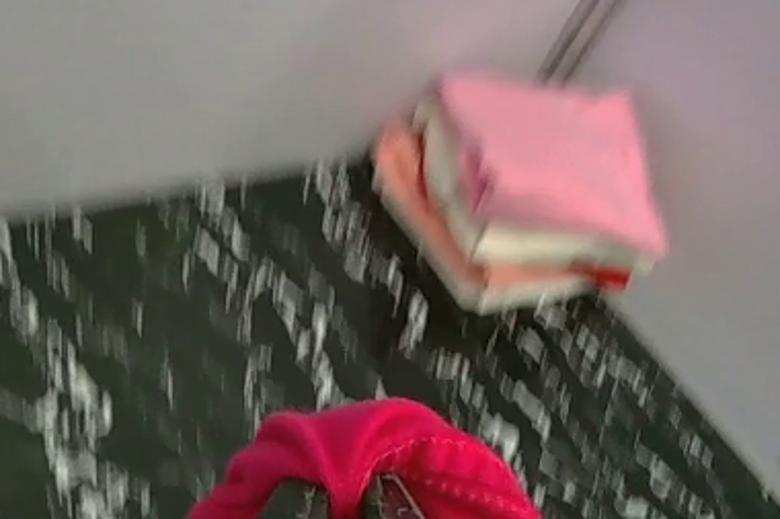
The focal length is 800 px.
Q: fingers to the red cloth at pixel [466, 493] how far
a: 0.05 meters
b: 0.13 meters
c: 0.03 meters
d: 0.08 meters
A: c: 0.03 meters
